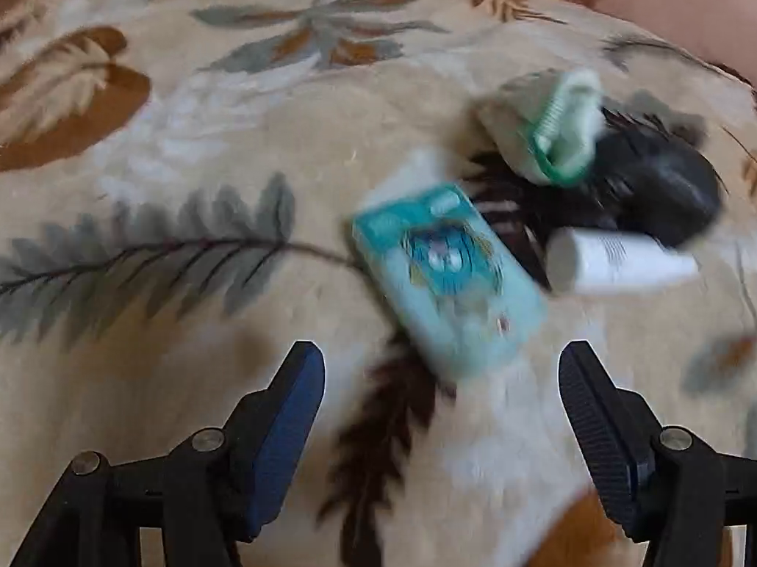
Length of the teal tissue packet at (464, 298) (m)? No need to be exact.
0.08 meters.

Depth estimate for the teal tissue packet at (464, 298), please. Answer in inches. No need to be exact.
7 inches.

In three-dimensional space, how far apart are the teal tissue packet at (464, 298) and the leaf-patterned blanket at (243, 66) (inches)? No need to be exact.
7 inches.

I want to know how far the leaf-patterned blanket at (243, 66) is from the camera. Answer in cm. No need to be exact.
24 centimeters.

